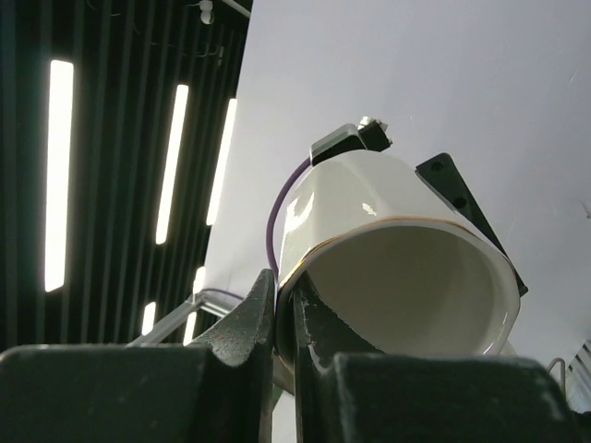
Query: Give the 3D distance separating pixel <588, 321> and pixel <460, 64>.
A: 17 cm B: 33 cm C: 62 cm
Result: C
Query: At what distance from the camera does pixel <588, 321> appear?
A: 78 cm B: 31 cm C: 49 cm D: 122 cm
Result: A
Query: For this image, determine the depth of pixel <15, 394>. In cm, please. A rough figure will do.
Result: 3 cm.
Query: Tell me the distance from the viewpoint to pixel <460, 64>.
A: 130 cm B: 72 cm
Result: B
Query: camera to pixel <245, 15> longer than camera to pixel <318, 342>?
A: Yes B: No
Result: A
